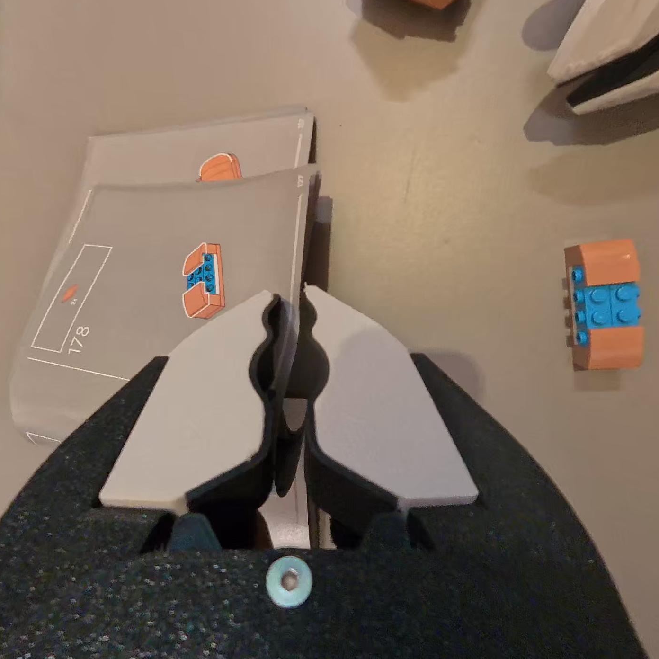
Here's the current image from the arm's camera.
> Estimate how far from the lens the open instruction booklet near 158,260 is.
The open instruction booklet near 158,260 appears at a camera distance of 15.2 centimetres.
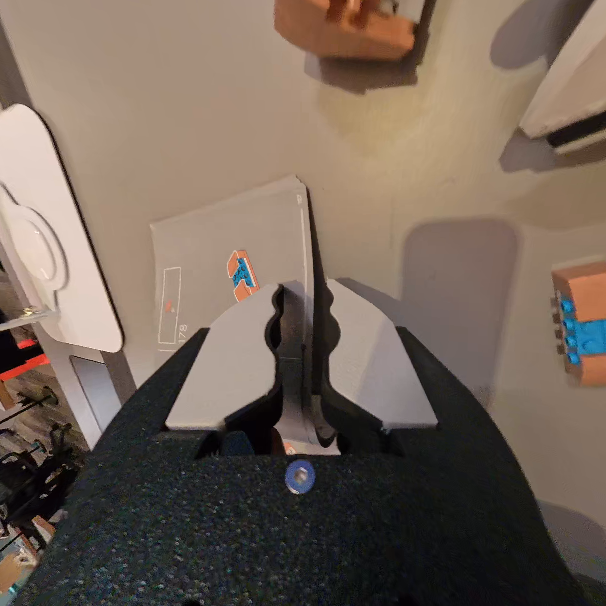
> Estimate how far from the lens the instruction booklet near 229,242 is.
The instruction booklet near 229,242 appears at a camera distance of 16.0 centimetres.
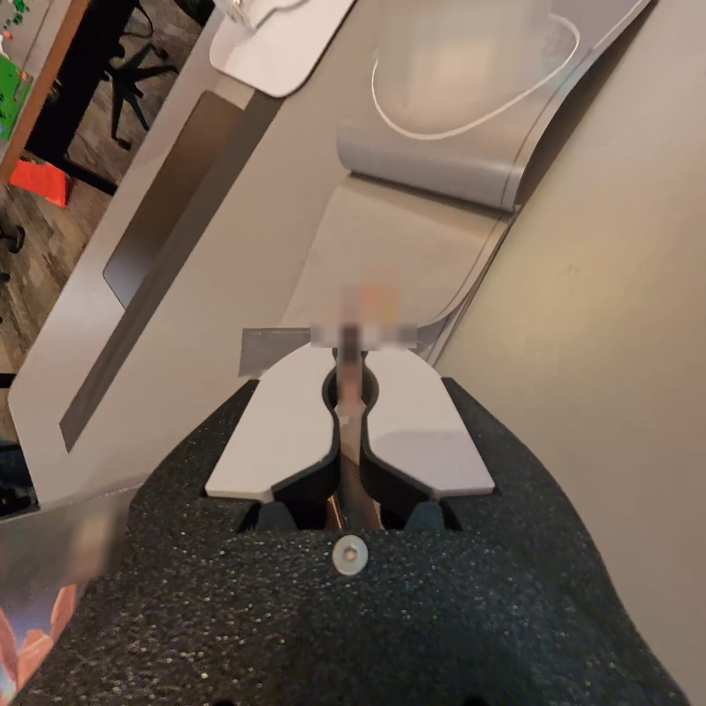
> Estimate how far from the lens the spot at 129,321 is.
The spot at 129,321 appears at a camera distance of 34.0 centimetres.
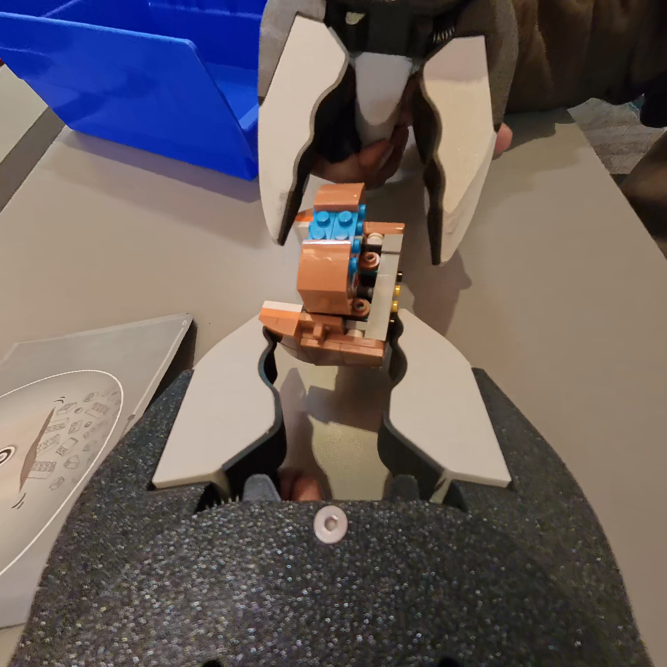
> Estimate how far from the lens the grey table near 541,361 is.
The grey table near 541,361 appears at a camera distance of 17.4 centimetres.
